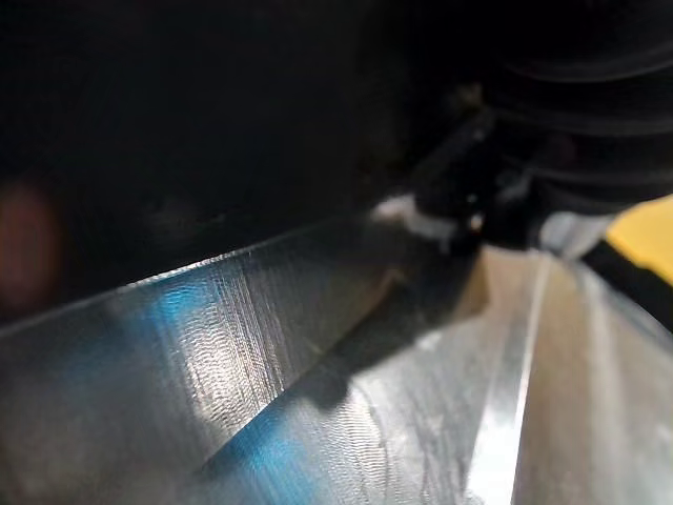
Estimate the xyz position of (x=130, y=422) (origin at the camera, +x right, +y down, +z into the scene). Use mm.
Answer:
(-49, 37, 72)

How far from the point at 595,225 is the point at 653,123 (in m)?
0.061

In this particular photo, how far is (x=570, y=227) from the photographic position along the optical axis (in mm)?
170

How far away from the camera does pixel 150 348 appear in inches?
3.15

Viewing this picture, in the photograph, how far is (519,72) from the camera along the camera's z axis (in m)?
0.111

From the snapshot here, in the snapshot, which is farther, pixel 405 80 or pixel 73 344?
pixel 405 80

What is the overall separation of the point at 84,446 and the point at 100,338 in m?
0.023

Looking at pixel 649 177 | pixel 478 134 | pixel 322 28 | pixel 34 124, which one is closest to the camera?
pixel 34 124

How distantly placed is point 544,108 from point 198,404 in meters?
0.153

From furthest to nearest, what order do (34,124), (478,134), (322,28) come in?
(478,134) > (322,28) > (34,124)

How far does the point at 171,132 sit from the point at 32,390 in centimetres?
6.4

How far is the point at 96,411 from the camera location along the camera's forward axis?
70 mm

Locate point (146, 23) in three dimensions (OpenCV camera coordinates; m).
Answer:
(-0.040, -0.048, 0.064)

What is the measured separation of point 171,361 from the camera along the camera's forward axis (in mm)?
81

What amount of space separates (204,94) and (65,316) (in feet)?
0.202

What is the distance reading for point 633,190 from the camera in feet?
0.382

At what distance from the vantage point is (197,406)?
8.0 cm

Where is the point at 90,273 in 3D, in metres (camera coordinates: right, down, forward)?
(-0.062, 0.003, 0.078)

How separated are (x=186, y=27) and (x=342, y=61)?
0.042m

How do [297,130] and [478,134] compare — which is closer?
[297,130]

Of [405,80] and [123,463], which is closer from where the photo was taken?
[123,463]

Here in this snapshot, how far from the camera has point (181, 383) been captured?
80 millimetres

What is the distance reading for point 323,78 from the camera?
9.1cm
